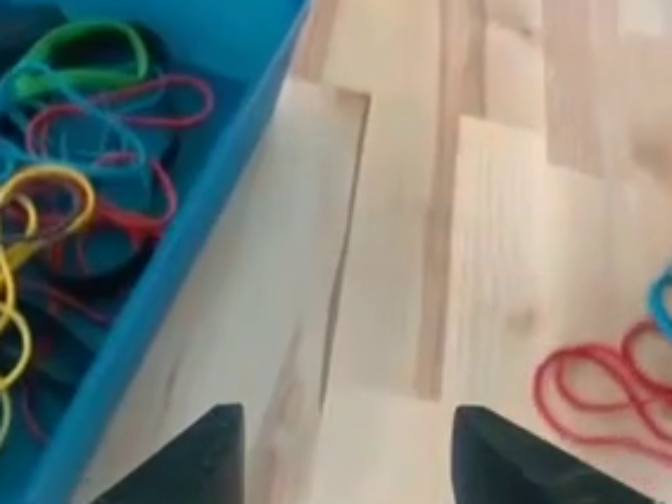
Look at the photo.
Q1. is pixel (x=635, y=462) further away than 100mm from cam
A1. yes

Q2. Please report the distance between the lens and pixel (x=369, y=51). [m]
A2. approximately 0.40m

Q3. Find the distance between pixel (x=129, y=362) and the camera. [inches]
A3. approximately 10in

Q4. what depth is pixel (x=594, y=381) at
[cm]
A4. approximately 31cm

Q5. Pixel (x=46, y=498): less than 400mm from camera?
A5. yes

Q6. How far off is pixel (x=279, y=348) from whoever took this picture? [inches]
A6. approximately 11in

